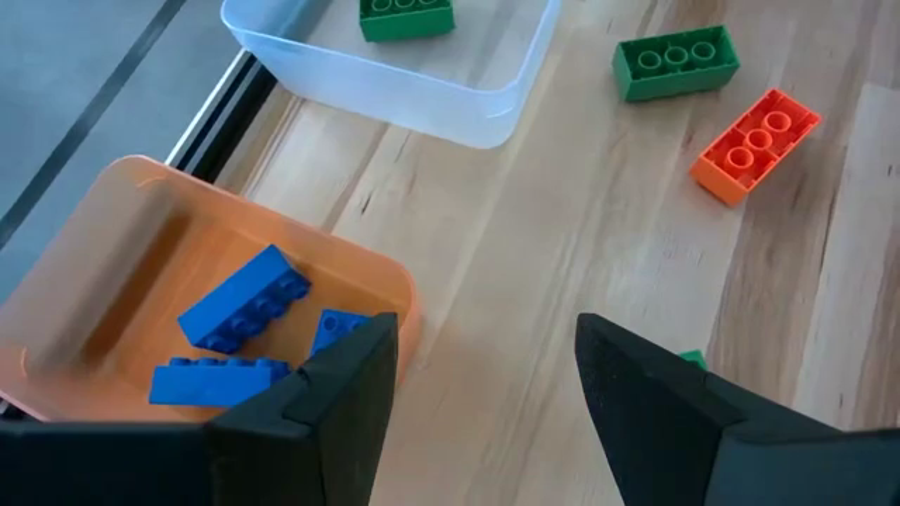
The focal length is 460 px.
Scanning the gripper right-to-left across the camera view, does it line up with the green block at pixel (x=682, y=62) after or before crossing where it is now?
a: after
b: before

b

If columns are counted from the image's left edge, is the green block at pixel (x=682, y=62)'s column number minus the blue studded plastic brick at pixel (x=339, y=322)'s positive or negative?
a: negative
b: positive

b

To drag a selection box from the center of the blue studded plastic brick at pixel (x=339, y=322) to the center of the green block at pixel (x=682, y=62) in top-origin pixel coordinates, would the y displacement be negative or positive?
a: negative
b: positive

a

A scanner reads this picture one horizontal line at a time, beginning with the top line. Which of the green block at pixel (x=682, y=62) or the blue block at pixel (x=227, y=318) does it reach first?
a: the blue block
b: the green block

b

